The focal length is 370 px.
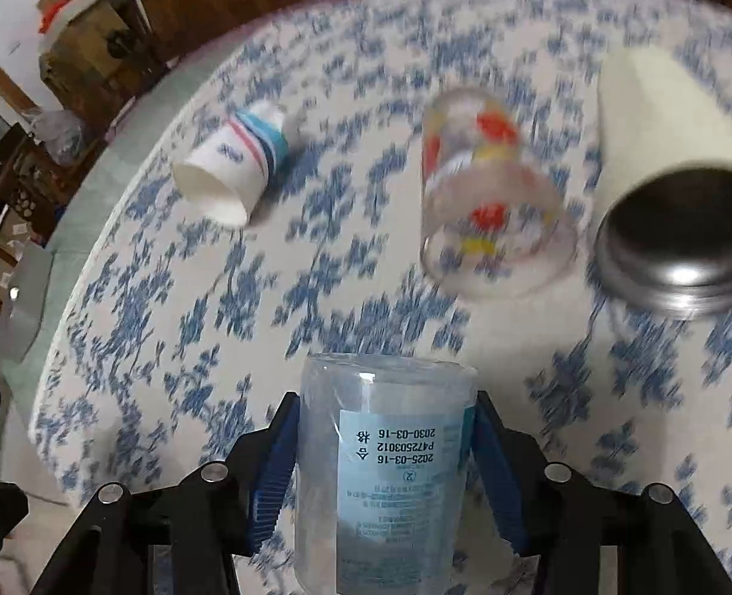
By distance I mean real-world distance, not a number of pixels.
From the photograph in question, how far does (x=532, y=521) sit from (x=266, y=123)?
28.4cm

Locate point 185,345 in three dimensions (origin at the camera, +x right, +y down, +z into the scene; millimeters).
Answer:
(-127, 32, 235)

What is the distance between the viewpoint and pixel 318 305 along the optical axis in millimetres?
206

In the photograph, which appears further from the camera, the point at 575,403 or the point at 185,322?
the point at 185,322

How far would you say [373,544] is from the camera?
8.7 cm

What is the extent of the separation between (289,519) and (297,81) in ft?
1.36

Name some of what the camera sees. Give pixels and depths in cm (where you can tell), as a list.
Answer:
- floral table (161, 290): 27.6 cm
- clear plastic cup (382, 481)
- cream flask (686, 188): 11.5 cm
- paper cup (235, 170): 22.8 cm
- printed glass (492, 200)

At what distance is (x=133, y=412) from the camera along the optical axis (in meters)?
0.23

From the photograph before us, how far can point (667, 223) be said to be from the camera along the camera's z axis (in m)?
0.13

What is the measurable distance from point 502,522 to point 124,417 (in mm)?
275

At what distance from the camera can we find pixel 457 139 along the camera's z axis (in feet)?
0.48

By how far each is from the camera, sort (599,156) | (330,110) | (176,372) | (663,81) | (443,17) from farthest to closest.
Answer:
(443,17), (330,110), (176,372), (599,156), (663,81)

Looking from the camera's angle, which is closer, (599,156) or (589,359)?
(589,359)

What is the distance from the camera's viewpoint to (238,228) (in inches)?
10.63

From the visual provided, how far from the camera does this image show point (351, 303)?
0.20 metres

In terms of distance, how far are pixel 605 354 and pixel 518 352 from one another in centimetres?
4.1

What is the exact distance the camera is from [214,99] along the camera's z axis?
17.60 inches

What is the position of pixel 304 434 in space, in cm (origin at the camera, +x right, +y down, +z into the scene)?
(-1.9, 4.1, 10.5)
